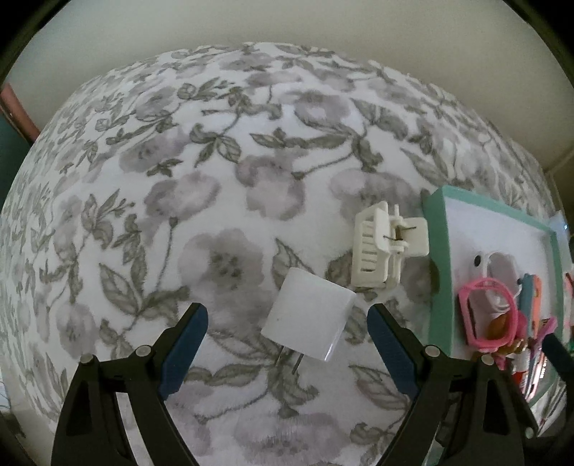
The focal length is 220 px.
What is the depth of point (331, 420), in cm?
11.5
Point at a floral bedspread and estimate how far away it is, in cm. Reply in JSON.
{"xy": [186, 177], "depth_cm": 16.7}
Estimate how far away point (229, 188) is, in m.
0.164
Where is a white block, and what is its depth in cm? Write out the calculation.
Location: (309, 313)
Endpoints: (275, 300), (343, 329)
Size in the image = √((343 - 275)² + (329 - 300)²) = 74 px
Physical size ≈ 4.0 cm
Distance from the camera = focal length · physical size / size in the image = 220 · 4.0 / 74 = 11.9 cm
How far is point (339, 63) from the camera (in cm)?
23.3
